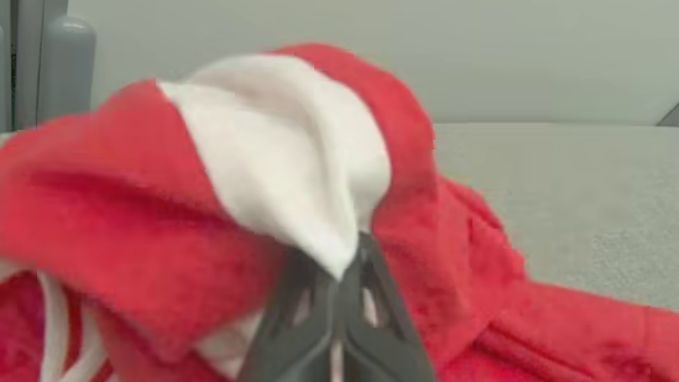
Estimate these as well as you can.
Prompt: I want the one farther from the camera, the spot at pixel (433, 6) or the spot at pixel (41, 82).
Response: spot at pixel (433, 6)

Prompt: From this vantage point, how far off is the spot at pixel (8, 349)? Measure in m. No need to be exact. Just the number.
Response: 0.12

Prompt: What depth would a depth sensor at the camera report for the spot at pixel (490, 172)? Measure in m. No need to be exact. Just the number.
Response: 0.36

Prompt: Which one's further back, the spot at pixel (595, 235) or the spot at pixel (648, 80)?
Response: spot at pixel (648, 80)

